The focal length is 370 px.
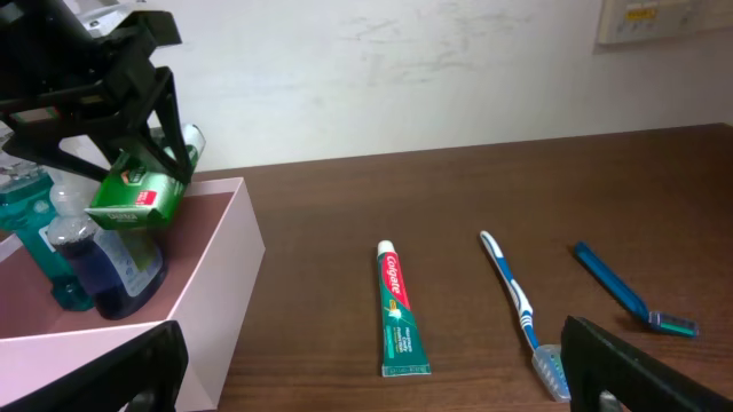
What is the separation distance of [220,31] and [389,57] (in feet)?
0.822

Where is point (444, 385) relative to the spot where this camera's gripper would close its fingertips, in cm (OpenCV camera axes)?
(5.8, 9.3, 16.6)

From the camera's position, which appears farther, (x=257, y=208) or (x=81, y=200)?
(x=257, y=208)

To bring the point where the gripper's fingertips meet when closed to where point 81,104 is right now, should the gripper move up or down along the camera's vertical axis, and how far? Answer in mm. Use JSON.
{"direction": "up", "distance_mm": 90}

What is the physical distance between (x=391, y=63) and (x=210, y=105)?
11.59 inches

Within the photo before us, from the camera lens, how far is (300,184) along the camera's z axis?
558mm

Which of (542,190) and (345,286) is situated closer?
(345,286)

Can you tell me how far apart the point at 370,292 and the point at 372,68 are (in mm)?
359

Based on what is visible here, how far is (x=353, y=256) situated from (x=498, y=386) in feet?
0.620

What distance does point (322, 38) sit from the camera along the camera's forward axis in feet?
1.774

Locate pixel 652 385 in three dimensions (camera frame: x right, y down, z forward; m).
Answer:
(0.047, 0.030, 0.060)

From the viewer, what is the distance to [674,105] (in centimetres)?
58.3

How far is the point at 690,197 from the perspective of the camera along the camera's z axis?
0.427m

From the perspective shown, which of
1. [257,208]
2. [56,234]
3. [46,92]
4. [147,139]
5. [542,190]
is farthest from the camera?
[257,208]

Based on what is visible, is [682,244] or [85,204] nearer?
[85,204]

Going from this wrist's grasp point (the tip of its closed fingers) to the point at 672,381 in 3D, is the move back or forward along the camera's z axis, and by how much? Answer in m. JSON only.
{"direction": "back", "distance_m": 0.034}

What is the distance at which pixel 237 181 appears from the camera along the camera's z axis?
1.227ft

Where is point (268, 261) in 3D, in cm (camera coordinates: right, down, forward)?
(-10.3, 6.2, 40.6)

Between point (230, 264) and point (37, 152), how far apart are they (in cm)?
15.2

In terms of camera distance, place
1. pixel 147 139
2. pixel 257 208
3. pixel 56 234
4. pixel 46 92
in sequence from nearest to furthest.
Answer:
1. pixel 46 92
2. pixel 147 139
3. pixel 56 234
4. pixel 257 208

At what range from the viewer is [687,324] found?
10.69 inches

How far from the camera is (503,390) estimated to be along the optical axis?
0.828 feet

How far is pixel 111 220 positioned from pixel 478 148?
0.519 metres

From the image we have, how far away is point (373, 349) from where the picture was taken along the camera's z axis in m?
0.293

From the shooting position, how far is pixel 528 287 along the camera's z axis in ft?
1.092

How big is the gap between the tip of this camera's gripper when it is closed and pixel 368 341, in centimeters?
21.9

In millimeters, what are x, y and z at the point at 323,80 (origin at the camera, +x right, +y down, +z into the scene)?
(-61, -191, 571)
